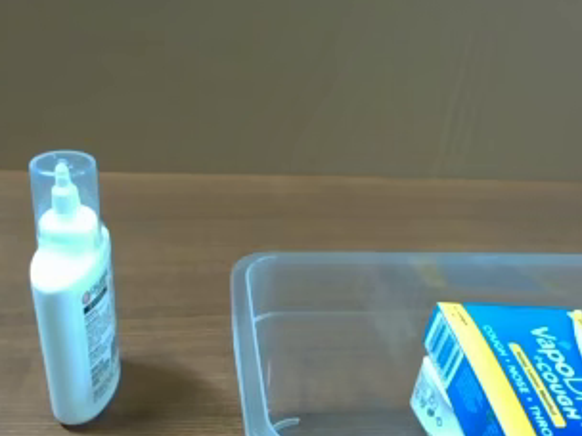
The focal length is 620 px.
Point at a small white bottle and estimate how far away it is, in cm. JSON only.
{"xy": [71, 262], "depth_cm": 28.6}
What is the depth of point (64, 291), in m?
0.28
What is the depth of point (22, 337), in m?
0.39
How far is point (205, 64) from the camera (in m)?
0.57
